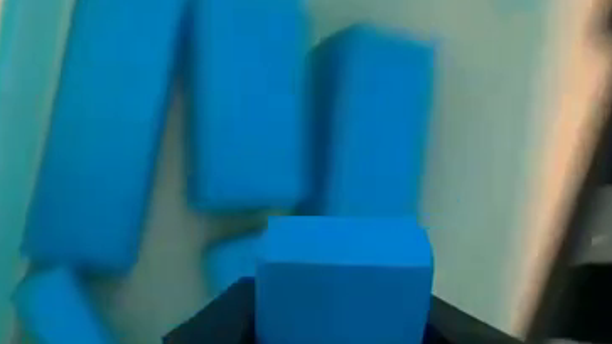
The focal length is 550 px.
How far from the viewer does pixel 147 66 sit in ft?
0.488

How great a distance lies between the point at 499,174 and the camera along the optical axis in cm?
22.4

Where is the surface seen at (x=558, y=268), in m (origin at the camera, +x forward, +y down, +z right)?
(0.237, 0.042, 0.108)

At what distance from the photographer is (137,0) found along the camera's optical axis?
14.9 centimetres

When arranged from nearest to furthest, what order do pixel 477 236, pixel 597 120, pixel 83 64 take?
pixel 83 64
pixel 477 236
pixel 597 120

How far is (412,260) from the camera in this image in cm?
7.7

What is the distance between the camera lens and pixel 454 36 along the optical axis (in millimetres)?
216

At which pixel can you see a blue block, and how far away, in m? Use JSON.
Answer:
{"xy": [344, 334], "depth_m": 0.078}

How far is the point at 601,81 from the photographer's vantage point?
0.806 feet

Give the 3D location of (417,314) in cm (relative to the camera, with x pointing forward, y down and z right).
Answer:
(7.7, 2.0, 1.6)

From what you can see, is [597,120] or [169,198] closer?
[169,198]

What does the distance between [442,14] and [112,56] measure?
126 mm

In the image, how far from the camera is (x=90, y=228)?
141 millimetres

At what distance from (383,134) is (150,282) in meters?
0.086

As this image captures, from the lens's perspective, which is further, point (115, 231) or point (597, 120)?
point (597, 120)

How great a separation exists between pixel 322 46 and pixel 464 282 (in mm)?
108

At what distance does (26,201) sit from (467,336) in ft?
0.429

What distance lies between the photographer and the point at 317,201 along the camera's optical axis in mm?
167
